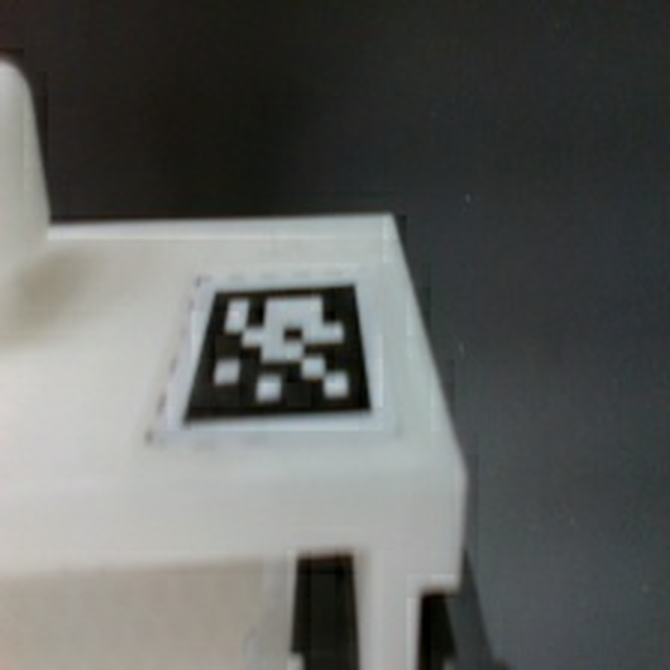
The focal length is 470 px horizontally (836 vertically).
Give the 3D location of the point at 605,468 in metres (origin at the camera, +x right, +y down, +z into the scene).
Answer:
(0.096, 0.028, 0.170)

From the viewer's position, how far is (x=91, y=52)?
0.133 metres

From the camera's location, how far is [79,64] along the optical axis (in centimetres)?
13.3

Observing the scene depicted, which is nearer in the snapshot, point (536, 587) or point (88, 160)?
point (88, 160)

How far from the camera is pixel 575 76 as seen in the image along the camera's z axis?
0.145 meters

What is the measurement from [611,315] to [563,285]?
0.061 feet

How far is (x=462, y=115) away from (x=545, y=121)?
0.026 meters

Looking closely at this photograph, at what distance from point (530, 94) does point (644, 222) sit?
0.047m

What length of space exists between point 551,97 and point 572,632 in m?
0.115

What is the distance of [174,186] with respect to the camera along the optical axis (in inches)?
5.56

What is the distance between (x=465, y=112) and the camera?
0.144 m

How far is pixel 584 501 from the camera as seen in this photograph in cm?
17.2

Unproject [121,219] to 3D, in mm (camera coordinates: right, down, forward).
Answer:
(-66, -19, 142)

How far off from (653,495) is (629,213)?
2.47 inches

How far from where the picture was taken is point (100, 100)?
0.444 feet

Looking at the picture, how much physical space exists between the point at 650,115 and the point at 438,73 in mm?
69

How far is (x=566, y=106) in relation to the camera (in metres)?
0.146

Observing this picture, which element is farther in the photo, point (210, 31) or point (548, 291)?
point (548, 291)

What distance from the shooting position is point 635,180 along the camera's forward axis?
15.2cm

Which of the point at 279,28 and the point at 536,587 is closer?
the point at 279,28

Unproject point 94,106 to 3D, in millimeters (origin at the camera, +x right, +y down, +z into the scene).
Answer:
(-70, -36, 136)
